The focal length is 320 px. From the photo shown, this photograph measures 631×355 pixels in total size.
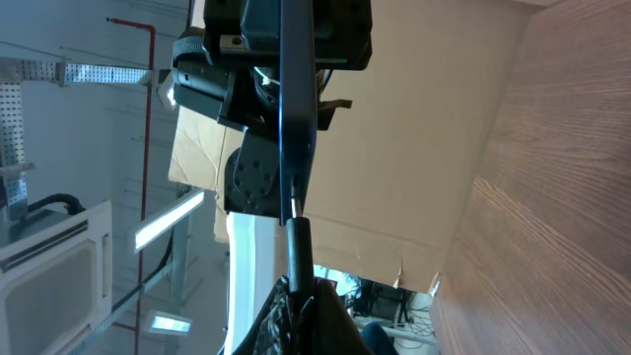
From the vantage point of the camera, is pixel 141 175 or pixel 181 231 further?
pixel 181 231

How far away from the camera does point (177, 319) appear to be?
452.5cm

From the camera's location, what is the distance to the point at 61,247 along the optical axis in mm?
2779

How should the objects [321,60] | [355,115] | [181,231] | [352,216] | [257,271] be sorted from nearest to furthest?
[321,60], [257,271], [355,115], [352,216], [181,231]

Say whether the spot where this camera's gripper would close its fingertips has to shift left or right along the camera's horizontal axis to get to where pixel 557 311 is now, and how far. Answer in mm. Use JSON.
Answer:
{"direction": "right", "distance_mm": 340}

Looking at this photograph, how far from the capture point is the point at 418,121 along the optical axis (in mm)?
824

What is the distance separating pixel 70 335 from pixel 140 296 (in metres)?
1.433

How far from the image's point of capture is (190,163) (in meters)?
1.008

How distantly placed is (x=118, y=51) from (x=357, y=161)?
12.204ft

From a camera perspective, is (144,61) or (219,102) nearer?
(219,102)

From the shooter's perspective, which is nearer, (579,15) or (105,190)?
(579,15)

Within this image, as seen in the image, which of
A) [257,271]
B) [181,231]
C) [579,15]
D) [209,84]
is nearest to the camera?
[209,84]

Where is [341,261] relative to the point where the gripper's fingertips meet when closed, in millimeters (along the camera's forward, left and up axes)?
(893, -90, -229)

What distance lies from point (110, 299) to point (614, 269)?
4.104m

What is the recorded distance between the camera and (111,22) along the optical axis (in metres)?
3.399

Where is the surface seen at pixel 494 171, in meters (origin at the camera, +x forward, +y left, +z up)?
(0.716, -0.410, 0.012)

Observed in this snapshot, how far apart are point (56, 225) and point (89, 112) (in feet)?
4.603

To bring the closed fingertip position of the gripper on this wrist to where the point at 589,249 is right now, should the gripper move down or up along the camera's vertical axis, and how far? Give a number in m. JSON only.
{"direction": "down", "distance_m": 0.060}

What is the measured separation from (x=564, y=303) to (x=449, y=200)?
0.447m

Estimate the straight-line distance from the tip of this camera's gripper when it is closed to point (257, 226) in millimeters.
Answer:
198

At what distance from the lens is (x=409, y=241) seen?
0.921 meters

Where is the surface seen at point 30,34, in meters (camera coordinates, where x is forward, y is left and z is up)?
(2.743, 2.448, 1.235)

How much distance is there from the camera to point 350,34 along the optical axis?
7.12 inches

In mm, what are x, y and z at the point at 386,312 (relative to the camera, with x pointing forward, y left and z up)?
(4963, -1160, -2115)

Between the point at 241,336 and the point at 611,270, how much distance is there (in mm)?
426

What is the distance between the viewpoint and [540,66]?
2.034ft

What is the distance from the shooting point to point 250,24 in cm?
16.8
